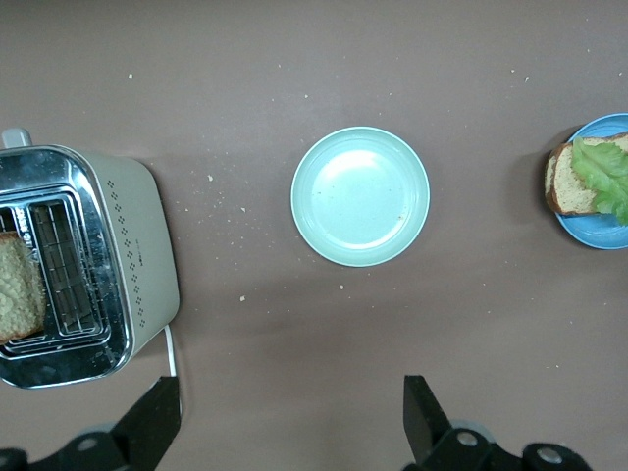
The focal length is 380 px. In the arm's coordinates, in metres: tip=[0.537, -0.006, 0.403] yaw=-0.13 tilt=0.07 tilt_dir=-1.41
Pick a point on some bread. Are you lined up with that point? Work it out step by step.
Bread: at (23, 298)
Spot straight below the gripper: (304, 241)
Error right in the picture ≈ -0.288 m
Error up in the picture ≈ -0.027 m
Picture right, in the arm's axes = (cos(yaw), sin(yaw)) = (cos(-0.13), sin(-0.13)) = (0.992, -0.130)
Picture up, in the arm's axes = (-sin(yaw), cos(yaw)) = (0.130, 0.992)
Move = error right · picture right + error up · picture up = -0.288 · (0.992, -0.130) + (-0.027) · (0.130, 0.992) = (-0.289, 0.011) m
Goal = tip + move = (0.537, -0.006) + (-0.289, 0.011) = (0.248, 0.005) m
Length of the move = √((-0.289)² + 0.011²) = 0.289 m
Lined up (within 0.02 m)? 0.289 ≥ 0.02, so no
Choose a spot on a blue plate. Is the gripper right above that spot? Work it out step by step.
Blue plate: at (360, 185)
Spot straight below the gripper: (304, 241)
Error right in the picture ≈ 0.084 m
Error up in the picture ≈ 0.078 m
Picture right, in the arm's axes = (cos(yaw), sin(yaw)) = (cos(-0.13), sin(-0.13)) = (0.992, -0.130)
Picture up, in the arm's axes = (-sin(yaw), cos(yaw)) = (0.130, 0.992)
Move = error right · picture right + error up · picture up = 0.084 · (0.992, -0.130) + 0.078 · (0.130, 0.992) = (0.093, 0.066) m
Goal = tip + move = (0.537, -0.006) + (0.093, 0.066) = (0.630, 0.060) m
Length of the move = √(0.093² + 0.066²) = 0.114 m
Lined up (within 0.02 m)? 0.114 ≥ 0.02, so no
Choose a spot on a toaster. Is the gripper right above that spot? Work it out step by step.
Toaster: at (85, 210)
Spot straight below the gripper: (304, 241)
Error right in the picture ≈ -0.215 m
Error up in the picture ≈ 0.063 m
Picture right, in the arm's axes = (cos(yaw), sin(yaw)) = (cos(-0.13), sin(-0.13)) = (0.992, -0.130)
Picture up, in the arm's axes = (-sin(yaw), cos(yaw)) = (0.130, 0.992)
Move = error right · picture right + error up · picture up = -0.215 · (0.992, -0.130) + 0.063 · (0.130, 0.992) = (-0.205, 0.090) m
Goal = tip + move = (0.537, -0.006) + (-0.205, 0.090) = (0.332, 0.084) m
Length of the move = √((-0.205)² + 0.090²) = 0.224 m
Lined up (within 0.02 m)? 0.224 ≥ 0.02, so no
